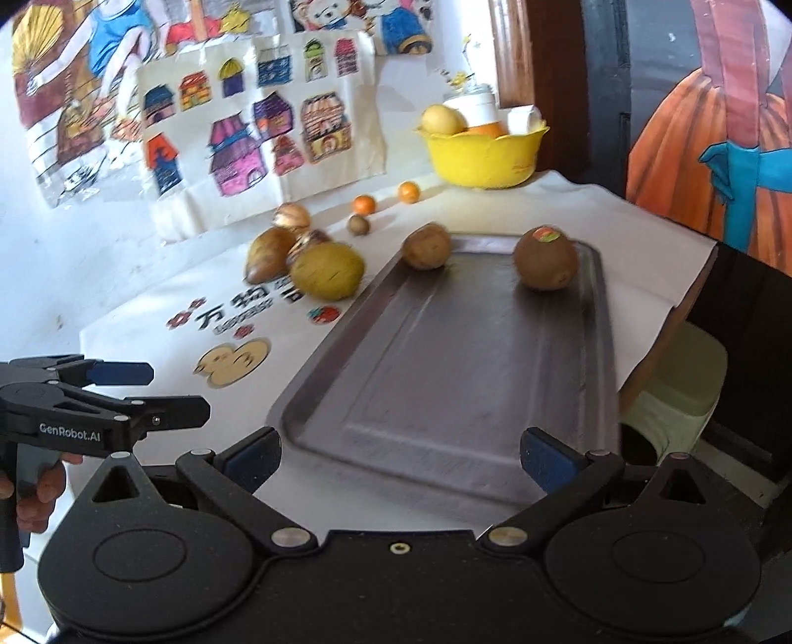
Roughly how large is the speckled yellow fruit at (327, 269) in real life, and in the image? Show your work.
Real size ≈ 5.3 cm
Opposite edges: (317, 297), (338, 242)
Apparent size = √((338 - 317)² + (297 - 242)²) = 59 px
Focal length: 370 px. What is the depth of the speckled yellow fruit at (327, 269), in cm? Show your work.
Distance from the camera = focal length · real size / apparent size = 370 · 5.3 / 59 = 33.2 cm
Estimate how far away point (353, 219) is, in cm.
44.6
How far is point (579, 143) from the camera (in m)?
0.650
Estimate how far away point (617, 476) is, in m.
0.071
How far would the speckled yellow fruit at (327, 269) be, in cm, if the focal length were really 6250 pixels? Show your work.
Distance from the camera = focal length · real size / apparent size = 6250 · 5.3 / 59 = 561.4 cm
